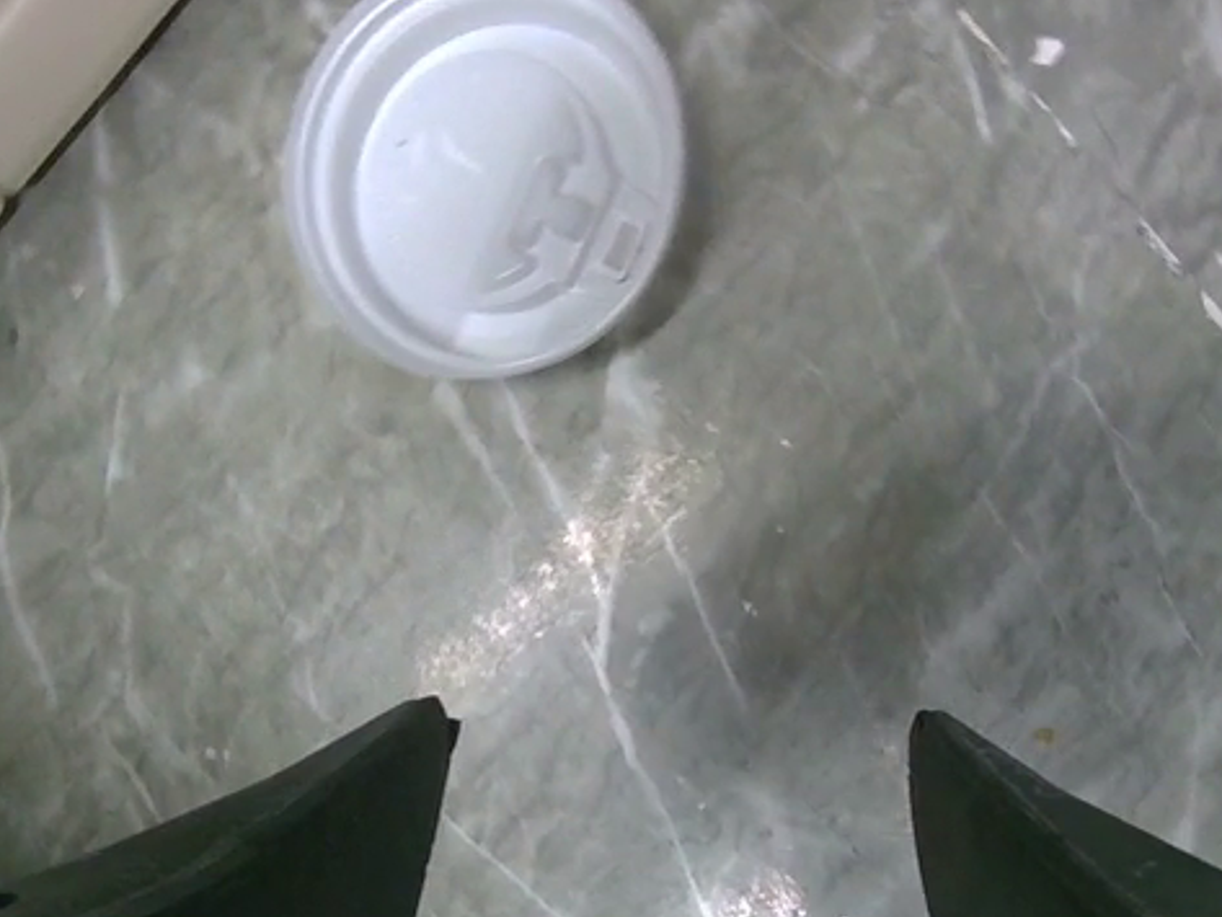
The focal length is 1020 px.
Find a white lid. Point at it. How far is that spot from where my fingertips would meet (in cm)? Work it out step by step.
Where the fingertips would meet: at (674, 731), depth ≈ 14.9 cm
White lid: at (486, 166), depth ≈ 23.5 cm
Forward = object depth - fingertip depth = 23.5 - 14.9 = 8.6 cm
Right of the fingertips ≈ -4.7 cm
Down from the fingertips ≈ -12.2 cm
Distance = √(forward² + right² + down²) = √(8.6² + (-4.7)² + (-12.2)²) = 15.6 cm
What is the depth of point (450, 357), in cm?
23.7
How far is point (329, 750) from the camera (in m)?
0.123
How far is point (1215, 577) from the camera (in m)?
0.234
